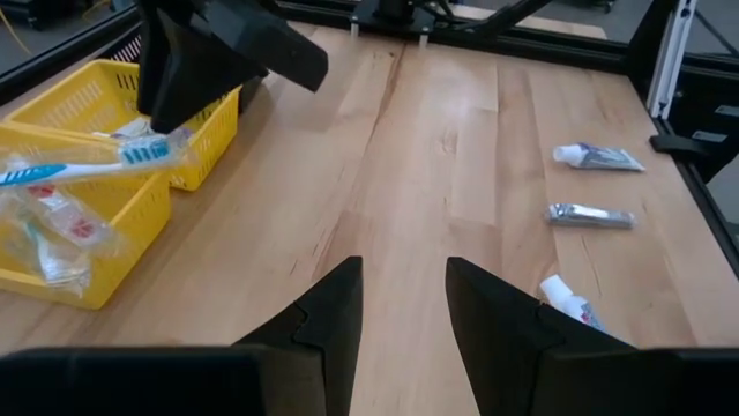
Input: Does aligning the hand with the yellow bin at x=88, y=104 involve moving right?
[A] No
[B] Yes
Output: A
Input: Does aligning the hand with the toothbrush at x=144, y=151 involve moving right?
[A] Yes
[B] No
Output: B
Input: Does aligning the hand with the toiletry at x=586, y=156 involve moving right?
[A] Yes
[B] No
Output: A
